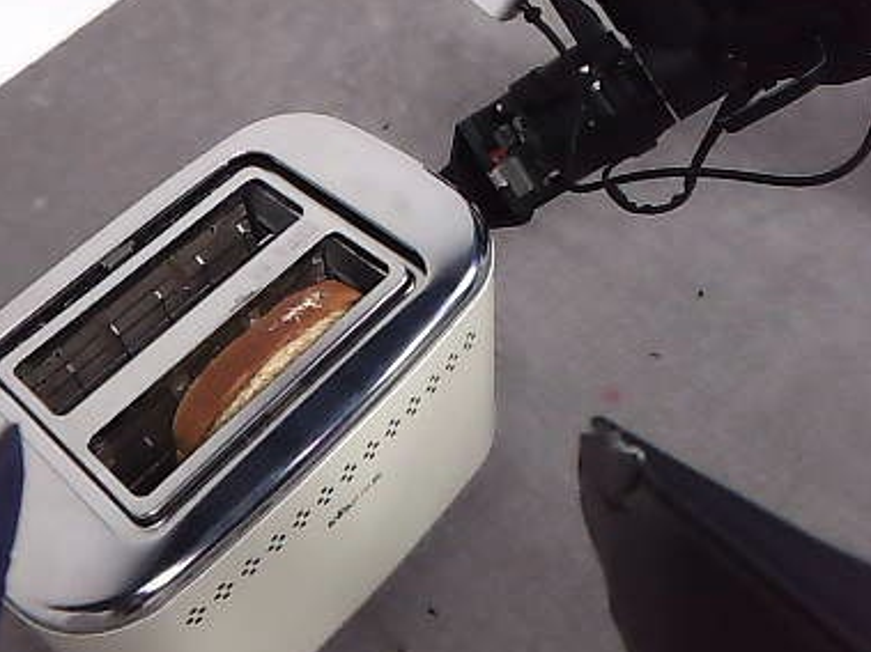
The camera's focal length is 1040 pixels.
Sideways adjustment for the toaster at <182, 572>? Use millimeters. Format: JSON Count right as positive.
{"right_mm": -43}

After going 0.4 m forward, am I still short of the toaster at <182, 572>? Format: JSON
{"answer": false}

